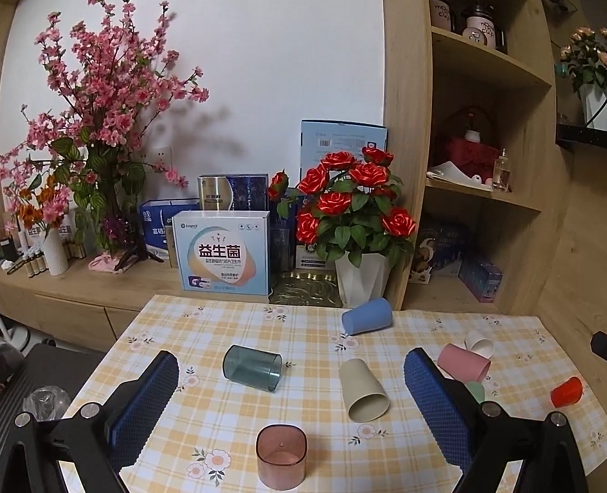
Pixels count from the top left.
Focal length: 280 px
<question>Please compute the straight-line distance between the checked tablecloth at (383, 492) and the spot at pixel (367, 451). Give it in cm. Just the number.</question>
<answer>7.9</answer>
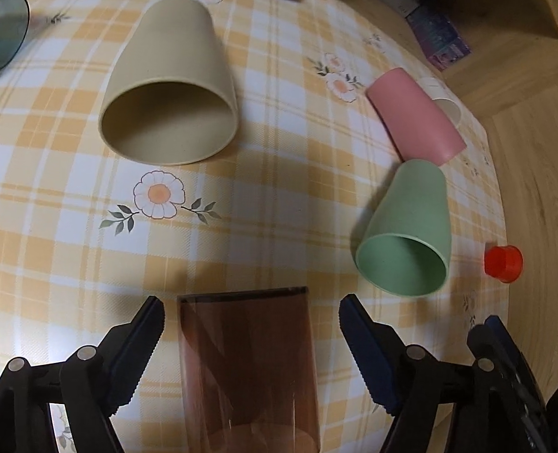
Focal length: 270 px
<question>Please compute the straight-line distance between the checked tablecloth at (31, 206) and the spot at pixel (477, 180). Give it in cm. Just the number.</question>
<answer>59.8</answer>
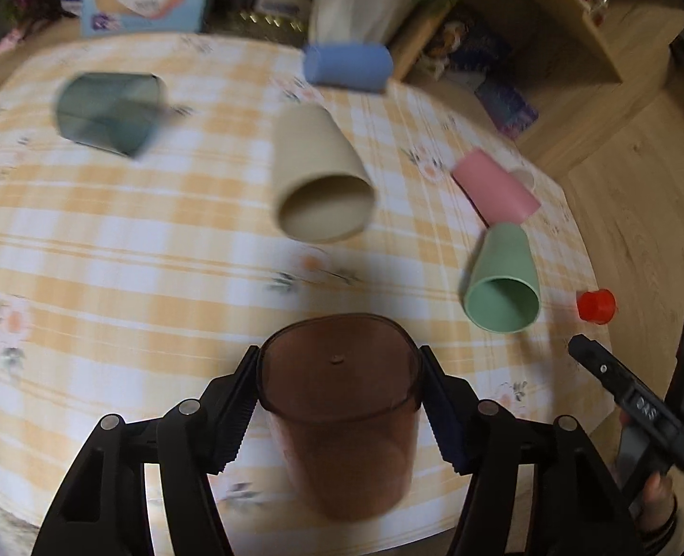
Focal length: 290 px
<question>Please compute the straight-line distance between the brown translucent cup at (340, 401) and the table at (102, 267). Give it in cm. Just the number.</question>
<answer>18.0</answer>
